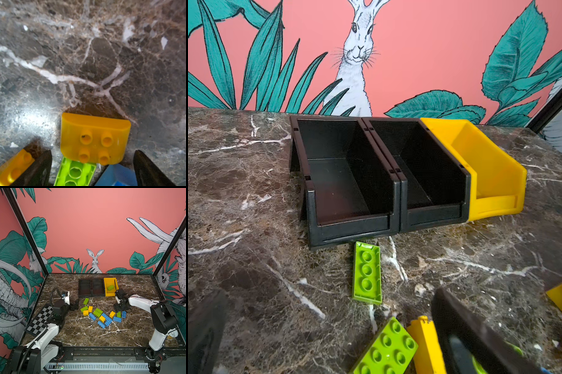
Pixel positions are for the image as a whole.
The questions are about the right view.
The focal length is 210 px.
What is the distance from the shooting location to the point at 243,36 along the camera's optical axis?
0.338 m

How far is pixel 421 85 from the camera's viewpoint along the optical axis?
1.887 feet

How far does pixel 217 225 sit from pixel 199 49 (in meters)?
0.324

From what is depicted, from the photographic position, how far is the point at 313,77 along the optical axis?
1.452 feet

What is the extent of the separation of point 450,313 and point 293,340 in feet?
0.581

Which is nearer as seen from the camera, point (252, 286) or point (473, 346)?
point (473, 346)

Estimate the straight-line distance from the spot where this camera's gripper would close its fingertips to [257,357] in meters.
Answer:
0.154

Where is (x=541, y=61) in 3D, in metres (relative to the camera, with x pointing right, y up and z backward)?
(0.428, 0.315, -0.671)

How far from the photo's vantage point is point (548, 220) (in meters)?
0.479

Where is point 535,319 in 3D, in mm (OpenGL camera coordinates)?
(191, -153, -321)

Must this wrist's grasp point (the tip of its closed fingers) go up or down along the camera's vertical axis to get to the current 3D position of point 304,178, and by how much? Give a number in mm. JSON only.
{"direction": "up", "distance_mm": 57}

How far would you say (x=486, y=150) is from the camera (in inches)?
17.52

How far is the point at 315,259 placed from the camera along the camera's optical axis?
25.5 centimetres

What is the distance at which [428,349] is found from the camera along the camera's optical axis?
213 mm

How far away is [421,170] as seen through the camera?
40.9 centimetres

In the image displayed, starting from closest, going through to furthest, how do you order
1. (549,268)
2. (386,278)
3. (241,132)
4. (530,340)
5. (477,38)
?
(386,278)
(530,340)
(241,132)
(549,268)
(477,38)

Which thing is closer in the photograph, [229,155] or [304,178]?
[304,178]

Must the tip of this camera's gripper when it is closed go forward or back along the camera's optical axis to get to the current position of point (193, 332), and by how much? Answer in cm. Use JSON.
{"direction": "back", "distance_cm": 3.1}

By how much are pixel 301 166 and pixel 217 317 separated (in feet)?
0.589

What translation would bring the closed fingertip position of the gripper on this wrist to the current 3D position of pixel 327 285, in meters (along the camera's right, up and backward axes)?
(-0.034, -0.059, -0.149)

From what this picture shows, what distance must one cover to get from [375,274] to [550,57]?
74.0cm

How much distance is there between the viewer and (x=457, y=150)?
0.494 meters

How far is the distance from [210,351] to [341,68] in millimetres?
494

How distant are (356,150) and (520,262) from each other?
0.292m

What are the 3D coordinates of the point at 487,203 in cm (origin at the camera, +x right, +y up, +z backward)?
(16.6, -2.3, -37.6)

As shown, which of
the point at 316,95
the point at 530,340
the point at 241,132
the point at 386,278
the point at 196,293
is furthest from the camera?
the point at 316,95

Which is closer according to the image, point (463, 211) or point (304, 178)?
point (304, 178)
